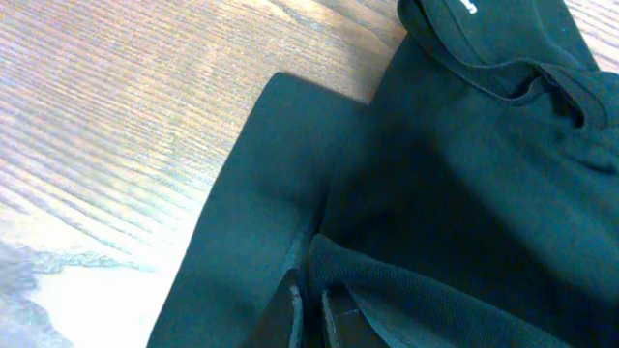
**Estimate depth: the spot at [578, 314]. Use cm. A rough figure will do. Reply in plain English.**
The spot at [578, 314] sits about 18 cm away.

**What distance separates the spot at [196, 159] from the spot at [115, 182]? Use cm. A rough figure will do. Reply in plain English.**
roughly 5 cm

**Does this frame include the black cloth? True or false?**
true

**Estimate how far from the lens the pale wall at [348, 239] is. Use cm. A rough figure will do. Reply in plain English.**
I don't see the pale wall anywhere in the frame.

